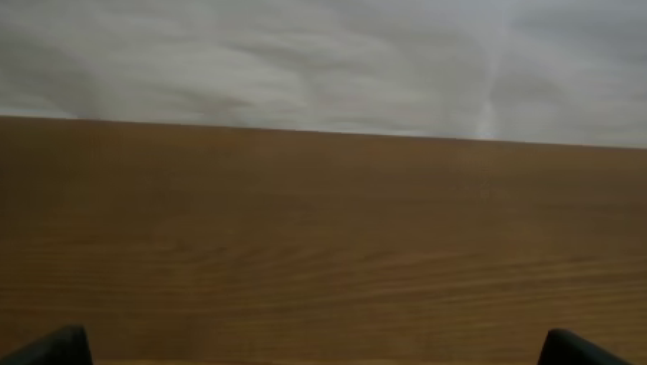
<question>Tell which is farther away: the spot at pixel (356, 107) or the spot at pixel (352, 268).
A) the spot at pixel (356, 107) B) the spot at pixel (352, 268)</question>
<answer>A) the spot at pixel (356, 107)</answer>
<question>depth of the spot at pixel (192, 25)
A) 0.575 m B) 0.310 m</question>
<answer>A) 0.575 m</answer>
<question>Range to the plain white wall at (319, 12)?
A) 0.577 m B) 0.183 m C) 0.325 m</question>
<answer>A) 0.577 m</answer>
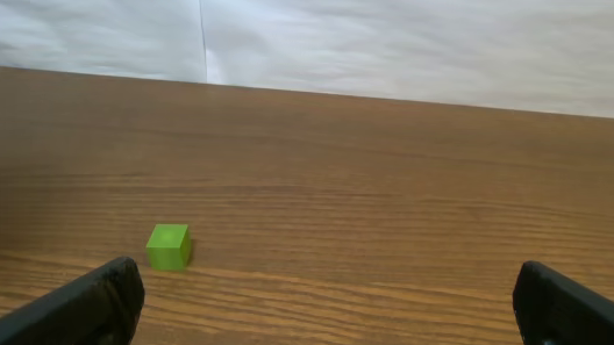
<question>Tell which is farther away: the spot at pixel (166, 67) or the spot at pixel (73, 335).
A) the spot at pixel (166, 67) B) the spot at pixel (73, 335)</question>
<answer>A) the spot at pixel (166, 67)</answer>
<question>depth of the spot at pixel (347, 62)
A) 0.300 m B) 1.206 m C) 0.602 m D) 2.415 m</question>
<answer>C) 0.602 m</answer>
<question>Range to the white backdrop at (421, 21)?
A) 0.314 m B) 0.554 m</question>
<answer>B) 0.554 m</answer>
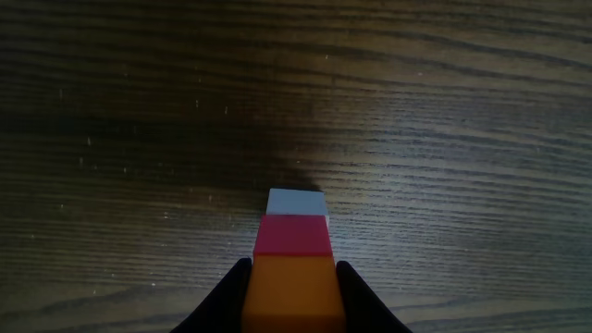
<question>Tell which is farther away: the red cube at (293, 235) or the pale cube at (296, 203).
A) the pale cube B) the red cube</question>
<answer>A) the pale cube</answer>
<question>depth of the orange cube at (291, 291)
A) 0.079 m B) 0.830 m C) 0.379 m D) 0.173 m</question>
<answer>A) 0.079 m</answer>
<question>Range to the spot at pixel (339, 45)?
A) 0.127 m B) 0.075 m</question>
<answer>A) 0.127 m</answer>
